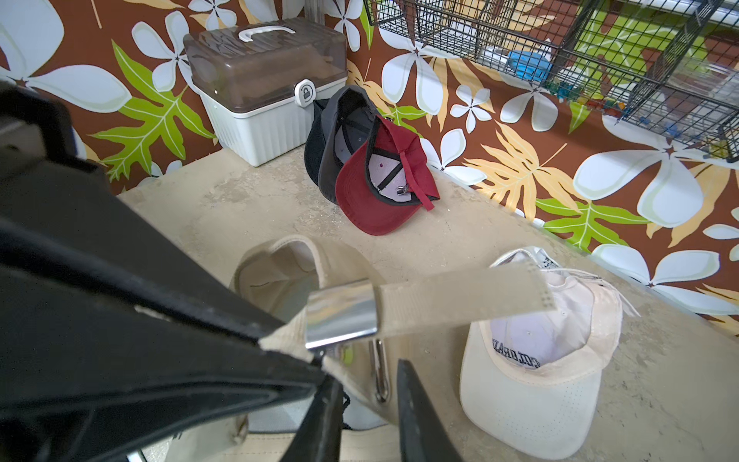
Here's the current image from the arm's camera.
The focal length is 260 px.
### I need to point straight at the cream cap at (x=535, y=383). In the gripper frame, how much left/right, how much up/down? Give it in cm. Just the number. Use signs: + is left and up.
(-22.7, -24.4)

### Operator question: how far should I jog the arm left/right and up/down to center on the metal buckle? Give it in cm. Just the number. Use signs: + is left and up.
(0.8, 3.5)

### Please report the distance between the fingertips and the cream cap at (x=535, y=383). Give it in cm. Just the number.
37.3

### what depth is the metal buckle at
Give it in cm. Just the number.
7.2

